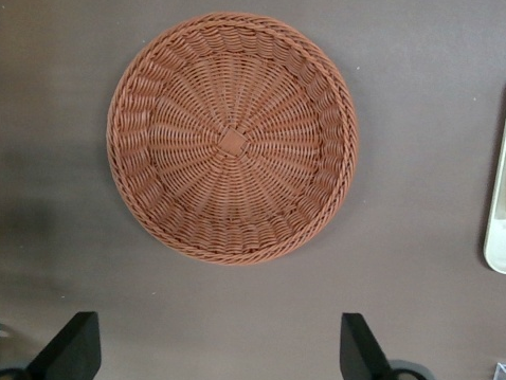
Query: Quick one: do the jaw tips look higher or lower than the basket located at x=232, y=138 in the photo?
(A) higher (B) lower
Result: B
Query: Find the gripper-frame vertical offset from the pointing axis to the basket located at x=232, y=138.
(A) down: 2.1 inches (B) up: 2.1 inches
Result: B
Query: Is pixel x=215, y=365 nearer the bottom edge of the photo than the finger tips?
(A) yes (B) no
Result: A
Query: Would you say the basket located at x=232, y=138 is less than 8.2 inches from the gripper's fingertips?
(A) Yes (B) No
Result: B
